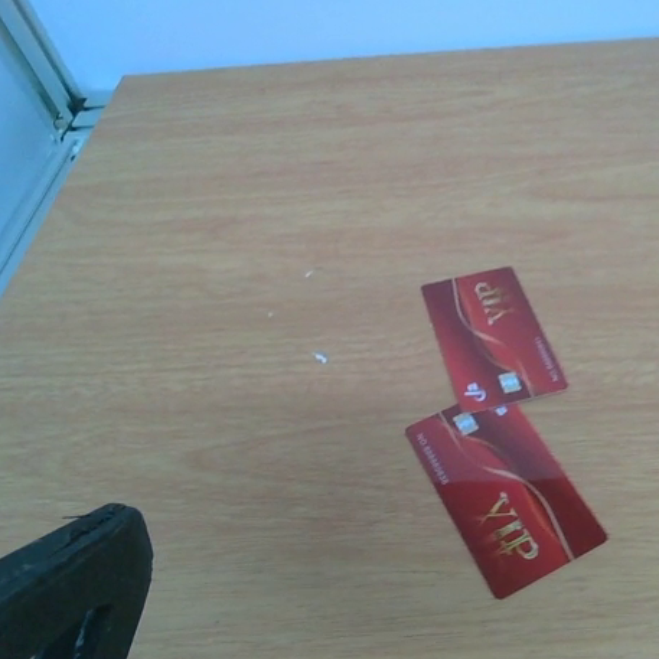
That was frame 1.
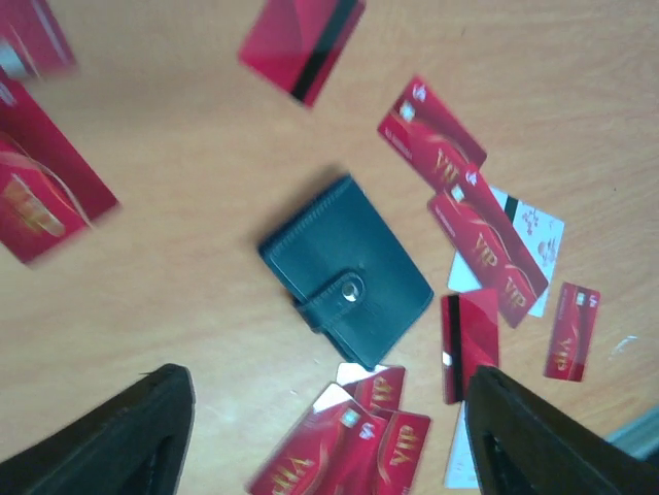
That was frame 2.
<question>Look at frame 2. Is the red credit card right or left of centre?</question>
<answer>Right.</answer>
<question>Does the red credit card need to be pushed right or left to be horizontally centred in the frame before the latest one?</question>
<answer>Left.</answer>
